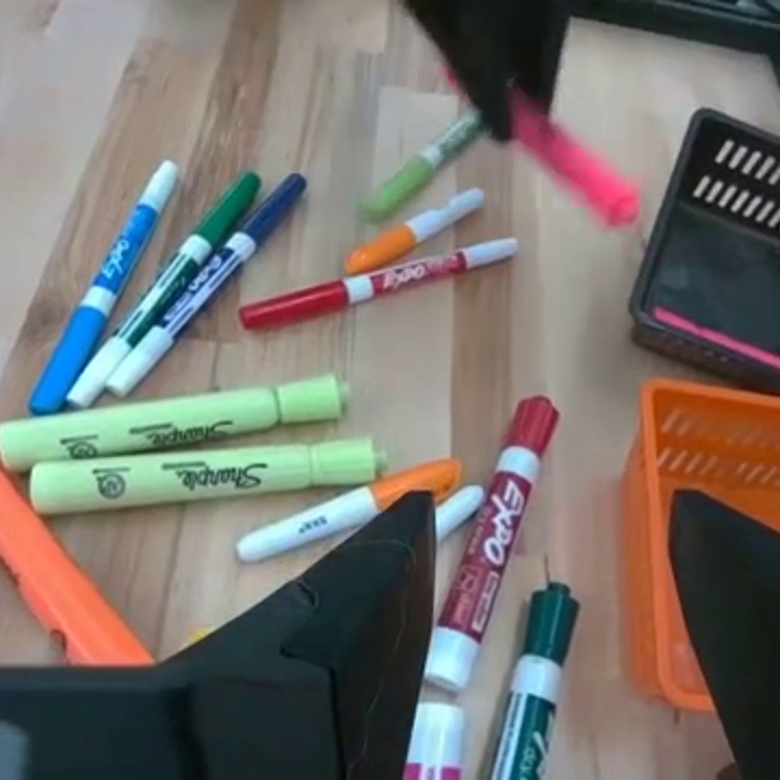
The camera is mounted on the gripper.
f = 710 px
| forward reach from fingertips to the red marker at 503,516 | 134mm |
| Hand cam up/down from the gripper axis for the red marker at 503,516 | Down |
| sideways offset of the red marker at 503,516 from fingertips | Left 4mm |
